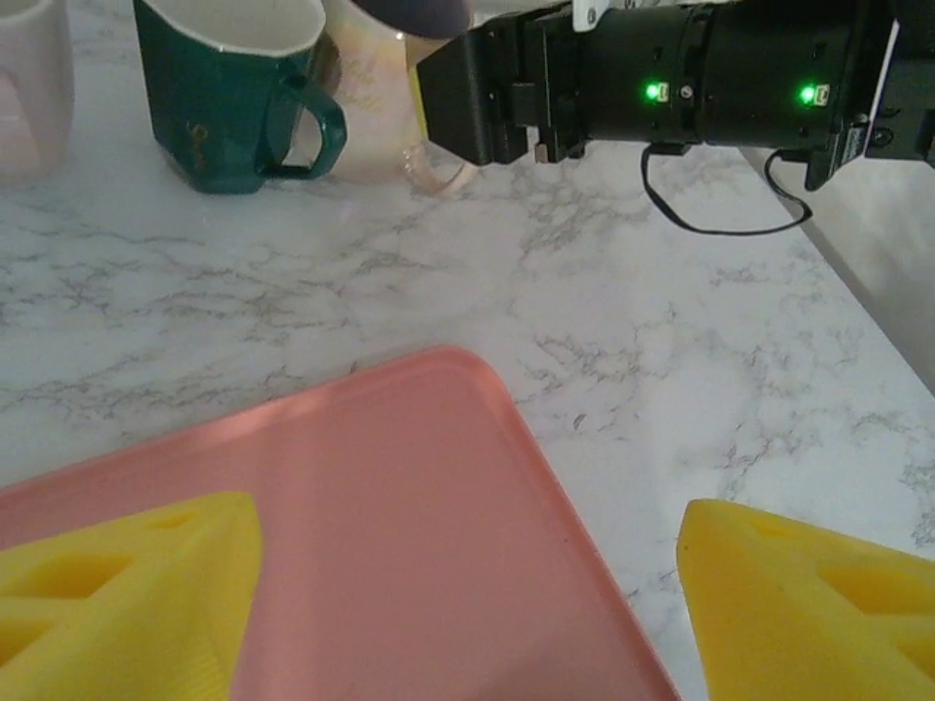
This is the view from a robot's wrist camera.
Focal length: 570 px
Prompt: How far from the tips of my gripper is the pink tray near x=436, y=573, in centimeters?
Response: 20.8

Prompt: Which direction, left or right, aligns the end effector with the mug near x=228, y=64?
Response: left

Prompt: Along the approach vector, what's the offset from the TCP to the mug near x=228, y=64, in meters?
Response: 0.211

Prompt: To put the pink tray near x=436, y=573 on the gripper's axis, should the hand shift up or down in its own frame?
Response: down

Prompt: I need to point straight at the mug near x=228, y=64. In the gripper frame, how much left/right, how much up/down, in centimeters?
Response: 11.0 left, then 5.8 up

